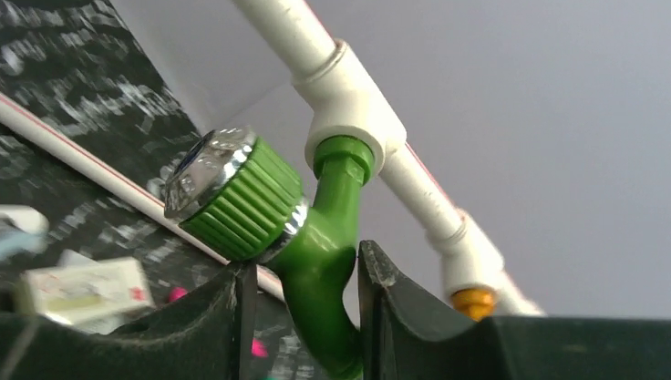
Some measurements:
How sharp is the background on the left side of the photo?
Blurry and out of focus
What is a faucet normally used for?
It is used to control the flow of water or another liquid.
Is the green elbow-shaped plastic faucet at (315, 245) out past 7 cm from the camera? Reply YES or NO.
YES
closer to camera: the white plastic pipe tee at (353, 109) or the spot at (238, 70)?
the white plastic pipe tee at (353, 109)
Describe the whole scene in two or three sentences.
A dark gripper is positioned around a green plastic faucet that is attached to a white plastic pipe running diagonally across the view. Another pipe fitting with an orange end is further along the pipe. Behind them are a plain grayish wall and a dark patterned surface with a few blurry items on it.
